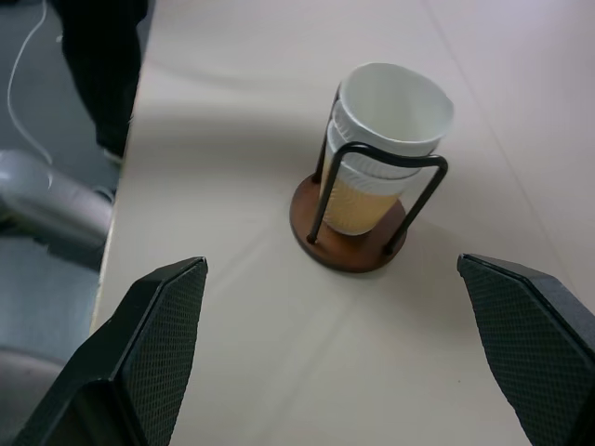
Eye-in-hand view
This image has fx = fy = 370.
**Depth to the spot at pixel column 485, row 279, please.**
9.1 centimetres

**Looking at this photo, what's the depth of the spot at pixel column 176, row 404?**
7.6 centimetres

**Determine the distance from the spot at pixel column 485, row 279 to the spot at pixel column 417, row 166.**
12.9 centimetres

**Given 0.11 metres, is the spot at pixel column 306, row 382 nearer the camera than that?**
No

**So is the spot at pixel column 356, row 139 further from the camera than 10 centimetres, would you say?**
Yes

